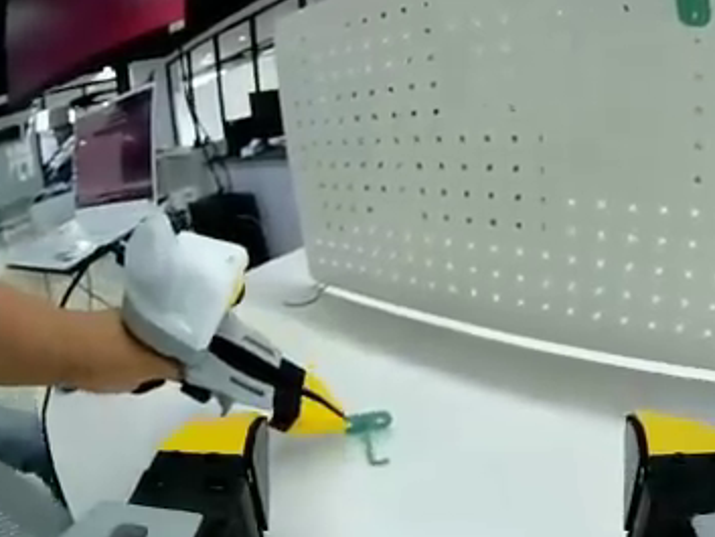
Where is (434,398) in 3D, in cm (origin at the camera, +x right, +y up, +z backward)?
(6.4, -11.5, -36.1)

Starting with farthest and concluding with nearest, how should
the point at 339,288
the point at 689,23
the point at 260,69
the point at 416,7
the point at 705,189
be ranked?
the point at 260,69
the point at 339,288
the point at 416,7
the point at 705,189
the point at 689,23

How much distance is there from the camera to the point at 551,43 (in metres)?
0.27

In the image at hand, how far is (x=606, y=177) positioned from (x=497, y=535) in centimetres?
27.1

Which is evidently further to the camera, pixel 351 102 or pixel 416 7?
pixel 351 102

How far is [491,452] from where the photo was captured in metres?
0.29

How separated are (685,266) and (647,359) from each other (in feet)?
0.32

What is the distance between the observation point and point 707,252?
0.24m

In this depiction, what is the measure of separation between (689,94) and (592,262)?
0.529 feet

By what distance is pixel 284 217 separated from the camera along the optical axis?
2446mm

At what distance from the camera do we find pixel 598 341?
0.34m

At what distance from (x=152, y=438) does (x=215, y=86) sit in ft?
20.32

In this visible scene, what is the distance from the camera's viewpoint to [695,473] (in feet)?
0.20

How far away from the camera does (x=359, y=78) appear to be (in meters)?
0.42

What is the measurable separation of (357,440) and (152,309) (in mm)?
188

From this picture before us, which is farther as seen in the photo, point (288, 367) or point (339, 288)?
point (339, 288)

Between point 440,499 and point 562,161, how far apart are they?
0.27 m

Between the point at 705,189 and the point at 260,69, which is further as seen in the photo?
the point at 260,69

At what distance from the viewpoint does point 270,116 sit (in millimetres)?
2810

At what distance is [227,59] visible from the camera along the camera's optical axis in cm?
534.6

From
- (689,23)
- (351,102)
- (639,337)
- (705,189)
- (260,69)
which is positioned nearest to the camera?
(689,23)

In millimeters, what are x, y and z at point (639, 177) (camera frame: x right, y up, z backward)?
(208, 65, -264)

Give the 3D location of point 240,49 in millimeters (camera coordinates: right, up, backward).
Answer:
(-1718, 2855, -5118)
